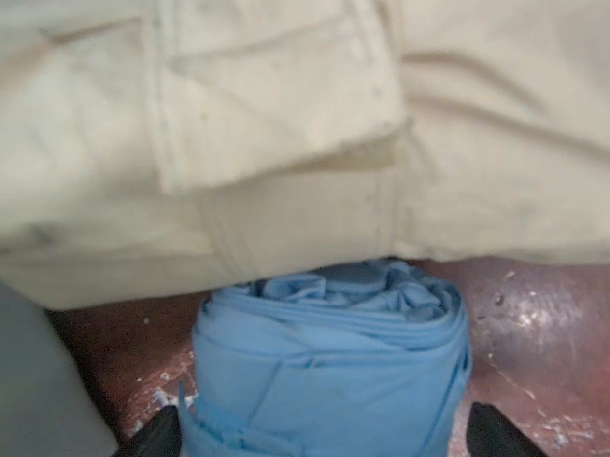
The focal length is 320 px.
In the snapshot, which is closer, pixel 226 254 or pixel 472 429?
pixel 226 254

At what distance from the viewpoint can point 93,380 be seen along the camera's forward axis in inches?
5.24

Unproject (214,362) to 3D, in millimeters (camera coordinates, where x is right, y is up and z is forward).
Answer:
(-20, -29, 75)

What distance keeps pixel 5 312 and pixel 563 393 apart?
0.183 m

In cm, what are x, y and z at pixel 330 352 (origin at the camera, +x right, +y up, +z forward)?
(0.6, -2.4, 6.8)

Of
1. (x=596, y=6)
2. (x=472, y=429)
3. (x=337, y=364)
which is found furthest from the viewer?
(x=472, y=429)

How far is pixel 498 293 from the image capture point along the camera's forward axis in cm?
9.9

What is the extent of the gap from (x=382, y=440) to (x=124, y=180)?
7.0 centimetres

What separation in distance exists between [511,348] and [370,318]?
0.066 m

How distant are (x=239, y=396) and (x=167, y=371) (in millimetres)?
66

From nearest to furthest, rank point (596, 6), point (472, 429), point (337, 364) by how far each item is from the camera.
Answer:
point (596, 6) → point (337, 364) → point (472, 429)

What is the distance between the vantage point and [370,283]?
2.94 inches

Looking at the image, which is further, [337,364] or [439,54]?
[337,364]

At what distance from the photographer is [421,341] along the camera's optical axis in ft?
0.223

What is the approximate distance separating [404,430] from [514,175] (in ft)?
0.183

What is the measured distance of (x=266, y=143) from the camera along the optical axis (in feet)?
0.145

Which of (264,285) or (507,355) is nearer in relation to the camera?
(264,285)

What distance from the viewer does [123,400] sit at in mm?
132

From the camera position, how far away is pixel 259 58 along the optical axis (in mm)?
44

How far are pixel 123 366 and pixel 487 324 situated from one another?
0.133 meters

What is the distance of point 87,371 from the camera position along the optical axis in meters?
0.133

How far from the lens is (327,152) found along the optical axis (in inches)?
1.73

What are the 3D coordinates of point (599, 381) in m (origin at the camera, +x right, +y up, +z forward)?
(0.095, -0.046, 0.098)
